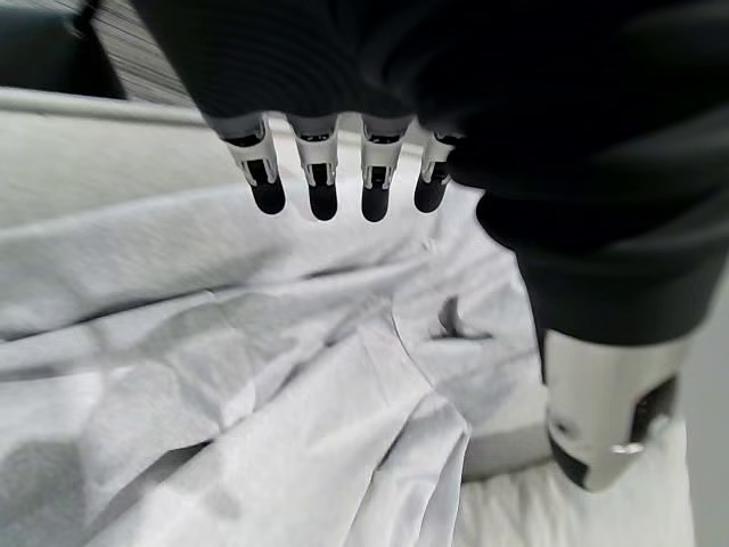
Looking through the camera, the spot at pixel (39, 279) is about 21 cm away.
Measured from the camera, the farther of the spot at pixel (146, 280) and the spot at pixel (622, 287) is the spot at pixel (146, 280).
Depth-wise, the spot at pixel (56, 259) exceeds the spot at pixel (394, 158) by 6 cm.
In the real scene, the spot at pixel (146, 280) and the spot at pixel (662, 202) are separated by 27 cm, point to point.
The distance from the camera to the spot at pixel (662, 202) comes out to 5 cm.
